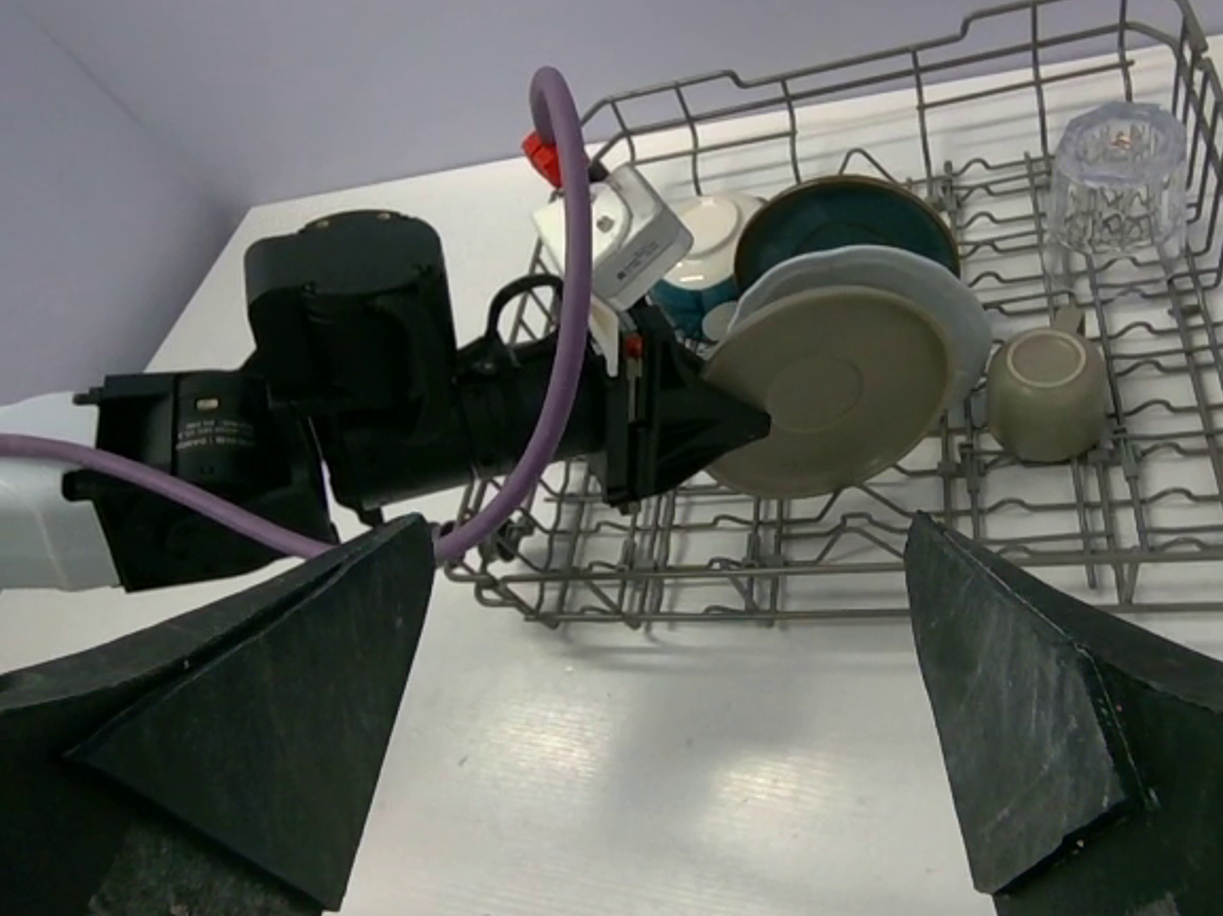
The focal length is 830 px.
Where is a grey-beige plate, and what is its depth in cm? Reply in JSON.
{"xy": [849, 367], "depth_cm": 42.5}
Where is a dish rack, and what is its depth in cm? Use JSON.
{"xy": [1211, 498], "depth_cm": 43.5}
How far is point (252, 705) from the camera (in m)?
0.09
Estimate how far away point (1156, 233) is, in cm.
48.7
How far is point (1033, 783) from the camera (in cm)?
9.4
